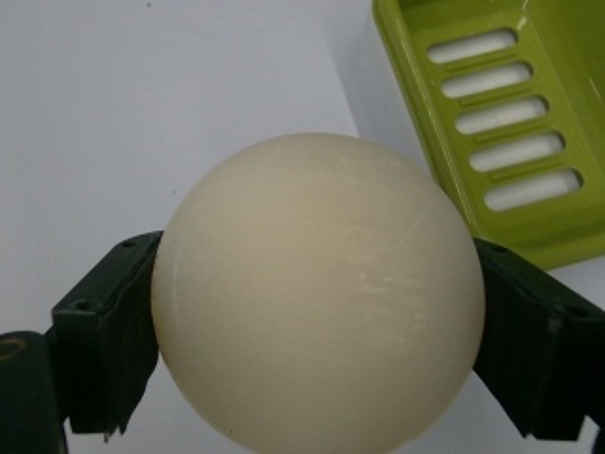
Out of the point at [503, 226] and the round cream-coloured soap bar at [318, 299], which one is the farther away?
the point at [503, 226]
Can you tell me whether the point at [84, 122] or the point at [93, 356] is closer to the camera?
the point at [93, 356]
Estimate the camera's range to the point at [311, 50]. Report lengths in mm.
195 mm
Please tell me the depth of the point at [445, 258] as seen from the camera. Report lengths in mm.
78 mm
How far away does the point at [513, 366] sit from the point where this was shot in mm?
76 mm
